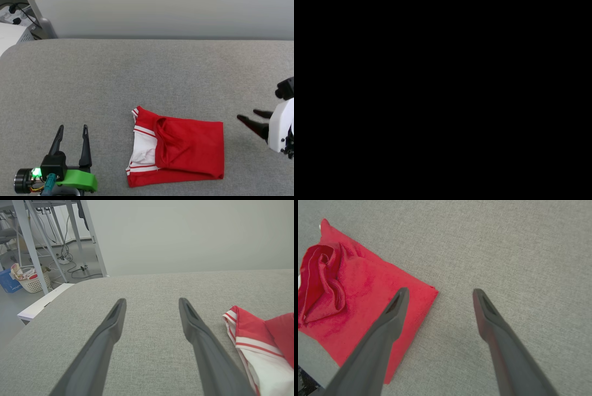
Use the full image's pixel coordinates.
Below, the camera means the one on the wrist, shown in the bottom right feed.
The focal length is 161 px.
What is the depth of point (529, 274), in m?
0.20
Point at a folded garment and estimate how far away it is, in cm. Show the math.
Location: (356, 301)
Endpoints: (328, 352), (380, 257)
Apparent size = sqrt((380 - 328)^2 + (352 - 257)^2) = 108 px
Actual size ≈ 14.7 cm
Depth = focal length * actual size / apparent size = 161 * 14.7 / 108 = 21.9 cm
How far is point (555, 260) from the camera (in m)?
0.20
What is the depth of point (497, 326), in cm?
7.6
